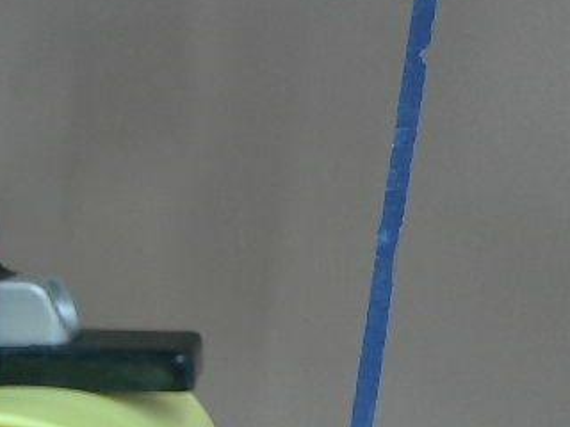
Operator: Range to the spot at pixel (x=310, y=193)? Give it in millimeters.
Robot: 377 millimeters
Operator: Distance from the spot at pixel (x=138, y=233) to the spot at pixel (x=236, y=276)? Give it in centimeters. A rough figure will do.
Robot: 5 centimeters
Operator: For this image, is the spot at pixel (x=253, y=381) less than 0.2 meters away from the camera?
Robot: no
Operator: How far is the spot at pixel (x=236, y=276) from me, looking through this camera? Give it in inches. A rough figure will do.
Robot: 15 inches
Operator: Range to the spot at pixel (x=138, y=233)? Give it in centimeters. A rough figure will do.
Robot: 40 centimeters
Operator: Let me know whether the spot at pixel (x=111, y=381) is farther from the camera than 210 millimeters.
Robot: no
